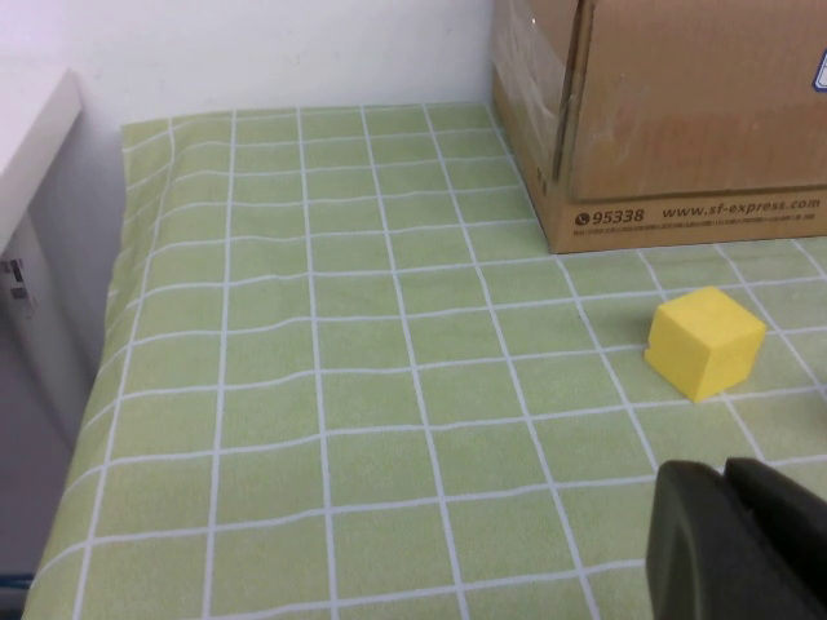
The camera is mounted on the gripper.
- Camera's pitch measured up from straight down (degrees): 50
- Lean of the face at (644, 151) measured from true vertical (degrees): 3
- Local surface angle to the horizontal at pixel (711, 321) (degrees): 2
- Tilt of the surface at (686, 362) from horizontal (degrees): 89
